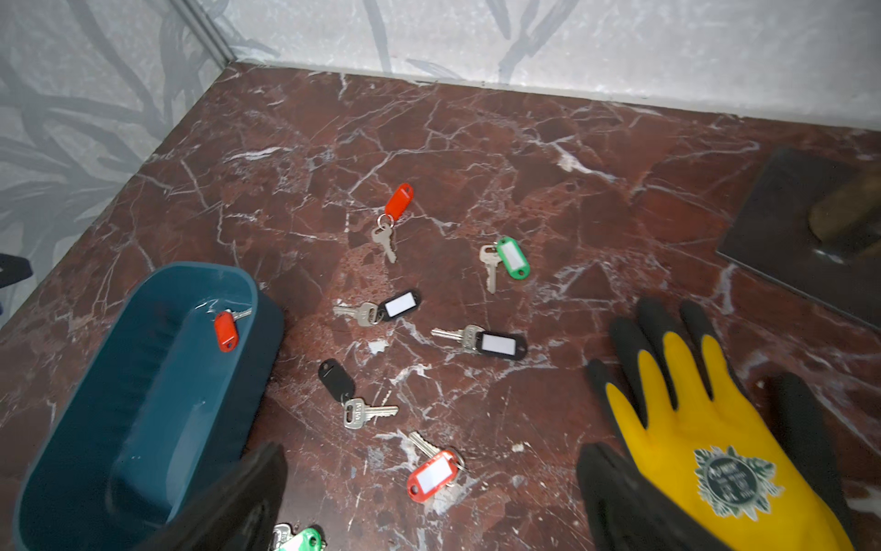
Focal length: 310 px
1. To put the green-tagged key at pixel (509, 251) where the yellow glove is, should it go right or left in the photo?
right
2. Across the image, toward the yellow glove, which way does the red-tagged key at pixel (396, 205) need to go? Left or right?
right
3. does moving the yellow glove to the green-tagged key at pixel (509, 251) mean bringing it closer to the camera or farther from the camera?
farther
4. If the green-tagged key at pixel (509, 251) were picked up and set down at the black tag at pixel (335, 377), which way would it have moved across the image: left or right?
left
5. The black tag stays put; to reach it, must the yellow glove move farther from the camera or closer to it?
farther
